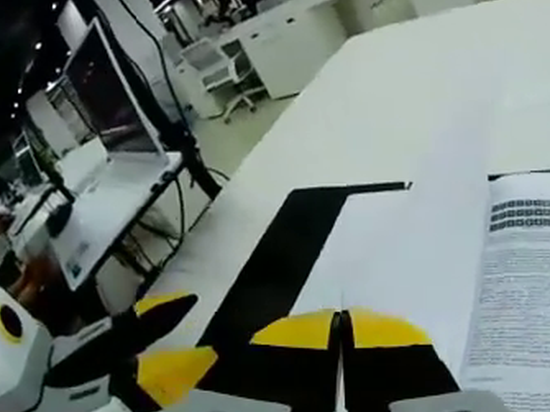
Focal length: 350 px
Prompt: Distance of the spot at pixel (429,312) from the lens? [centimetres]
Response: The depth is 26.5 centimetres.

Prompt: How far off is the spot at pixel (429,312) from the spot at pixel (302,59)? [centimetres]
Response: That's roughly 260.9 centimetres.

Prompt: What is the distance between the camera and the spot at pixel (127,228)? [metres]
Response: It's 0.475 metres away.

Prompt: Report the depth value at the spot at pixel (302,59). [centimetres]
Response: I'd estimate 255.7 centimetres.

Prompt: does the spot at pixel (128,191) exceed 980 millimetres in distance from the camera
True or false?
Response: False

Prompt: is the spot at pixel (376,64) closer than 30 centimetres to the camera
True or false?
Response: False

